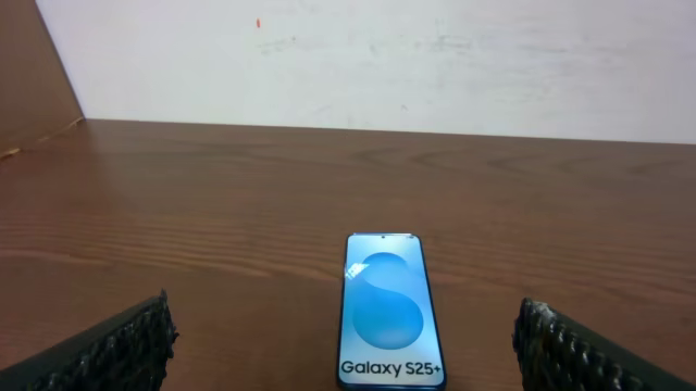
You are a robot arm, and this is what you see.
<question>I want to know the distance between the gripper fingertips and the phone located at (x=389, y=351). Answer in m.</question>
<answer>0.178 m</answer>
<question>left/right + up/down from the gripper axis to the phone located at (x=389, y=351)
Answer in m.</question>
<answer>0.029 m to the right / 0.139 m down</answer>
